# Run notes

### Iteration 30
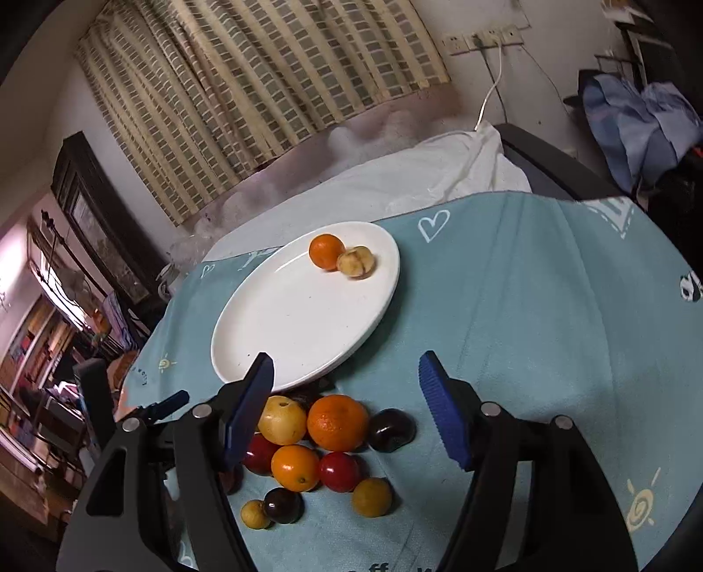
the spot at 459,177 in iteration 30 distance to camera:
34.2 cm

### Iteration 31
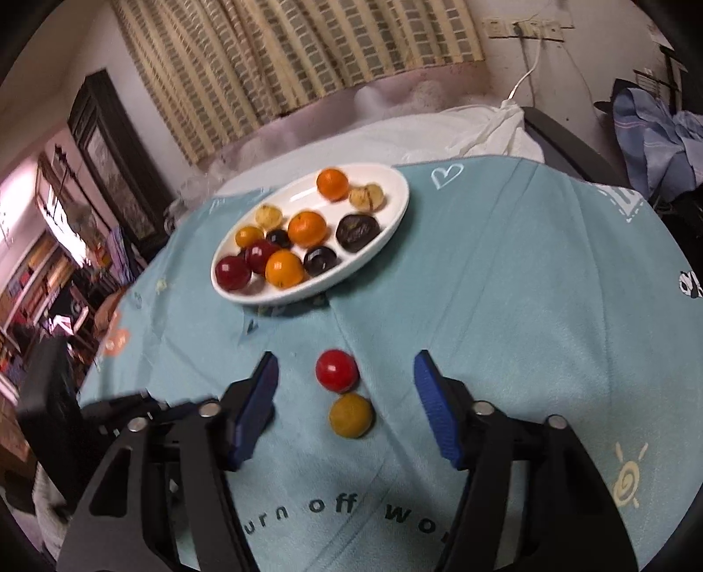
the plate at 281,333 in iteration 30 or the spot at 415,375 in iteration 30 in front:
the spot at 415,375 in iteration 30

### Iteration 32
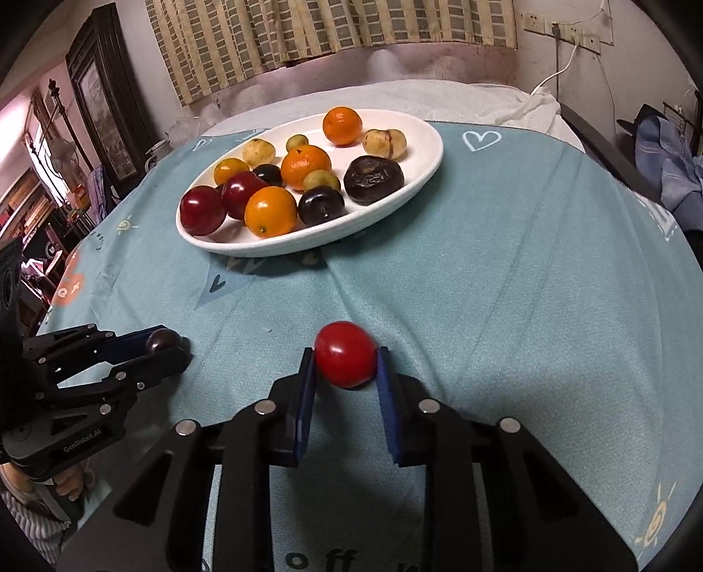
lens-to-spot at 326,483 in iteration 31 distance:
13.2 cm
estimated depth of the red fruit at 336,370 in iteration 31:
17.1 cm
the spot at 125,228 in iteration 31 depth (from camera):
147.0 cm
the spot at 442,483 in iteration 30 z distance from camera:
12.7 cm
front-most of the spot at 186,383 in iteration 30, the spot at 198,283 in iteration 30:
the spot at 186,383 in iteration 30
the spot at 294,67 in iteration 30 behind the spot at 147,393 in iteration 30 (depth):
39.4 cm
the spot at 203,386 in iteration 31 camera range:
23.3 cm
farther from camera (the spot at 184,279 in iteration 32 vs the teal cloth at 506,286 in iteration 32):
the spot at 184,279 in iteration 32
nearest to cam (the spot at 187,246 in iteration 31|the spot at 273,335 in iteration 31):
the spot at 273,335 in iteration 31
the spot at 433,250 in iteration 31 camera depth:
22.5 cm
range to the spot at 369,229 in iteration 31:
25.3 cm
